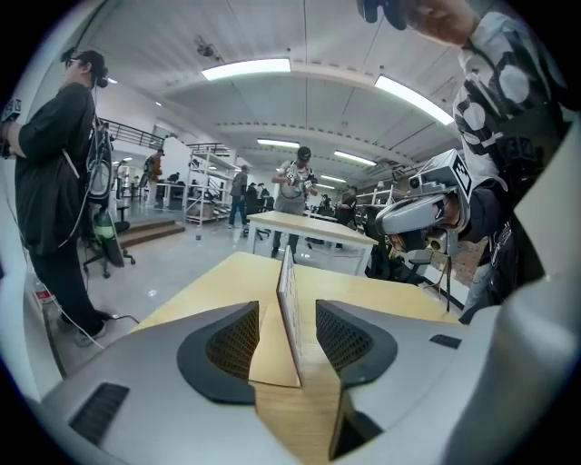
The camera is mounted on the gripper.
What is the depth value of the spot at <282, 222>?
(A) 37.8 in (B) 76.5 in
(A) 37.8 in
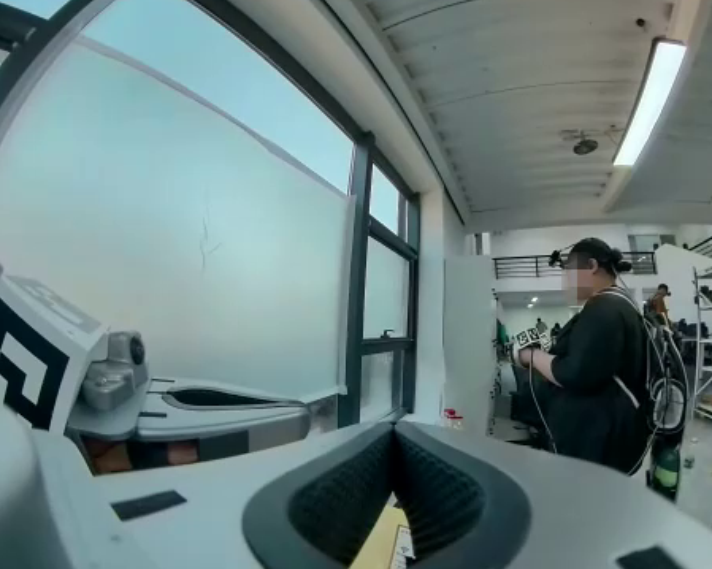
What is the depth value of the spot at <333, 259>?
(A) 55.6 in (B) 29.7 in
(A) 55.6 in
